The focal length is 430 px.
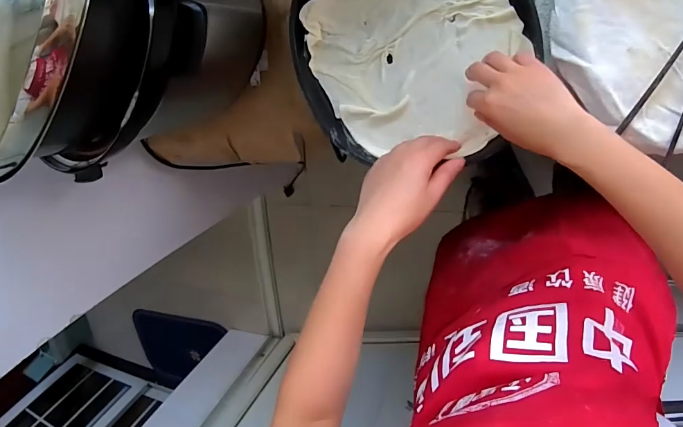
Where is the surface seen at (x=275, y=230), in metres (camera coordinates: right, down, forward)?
(-0.242, 0.062, 1.559)

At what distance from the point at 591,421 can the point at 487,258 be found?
414 millimetres

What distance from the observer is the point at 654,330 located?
0.379 metres

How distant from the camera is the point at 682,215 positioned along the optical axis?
0.256m

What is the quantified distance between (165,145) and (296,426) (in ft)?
1.660

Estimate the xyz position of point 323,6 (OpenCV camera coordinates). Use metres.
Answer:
(-0.026, -0.249, 0.472)

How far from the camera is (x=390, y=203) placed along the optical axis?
0.384 meters

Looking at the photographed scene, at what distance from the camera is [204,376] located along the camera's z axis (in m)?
1.416

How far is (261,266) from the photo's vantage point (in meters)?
1.610

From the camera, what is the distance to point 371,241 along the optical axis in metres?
0.382

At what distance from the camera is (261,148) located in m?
0.637

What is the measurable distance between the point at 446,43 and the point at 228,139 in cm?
35.4

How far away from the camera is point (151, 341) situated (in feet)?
6.689

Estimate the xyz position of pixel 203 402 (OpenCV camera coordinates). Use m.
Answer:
(-0.477, 0.621, 1.277)

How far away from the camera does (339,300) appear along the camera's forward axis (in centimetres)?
38.0

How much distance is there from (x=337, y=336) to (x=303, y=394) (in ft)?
0.208
